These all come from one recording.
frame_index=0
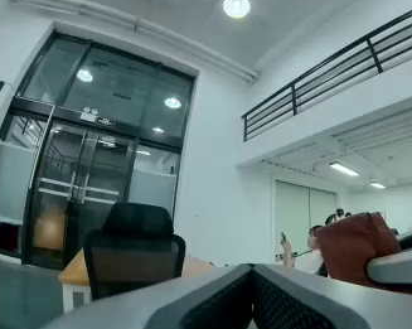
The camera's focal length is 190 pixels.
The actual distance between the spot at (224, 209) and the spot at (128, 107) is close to 9.3 ft.
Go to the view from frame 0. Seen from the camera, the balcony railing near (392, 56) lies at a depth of 4.8 ft.
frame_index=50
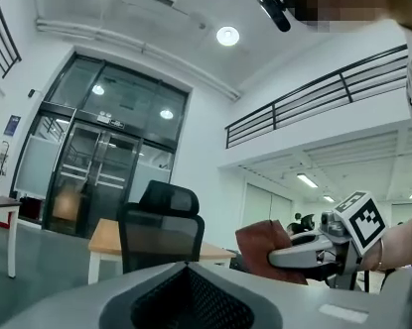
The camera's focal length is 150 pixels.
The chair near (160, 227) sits 2.3 ft from the camera.
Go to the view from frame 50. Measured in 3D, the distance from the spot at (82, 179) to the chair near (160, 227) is 9.5 ft.
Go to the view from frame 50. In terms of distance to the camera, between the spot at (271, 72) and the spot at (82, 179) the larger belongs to the spot at (271, 72).
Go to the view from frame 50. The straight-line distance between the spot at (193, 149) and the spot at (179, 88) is 6.7 ft.
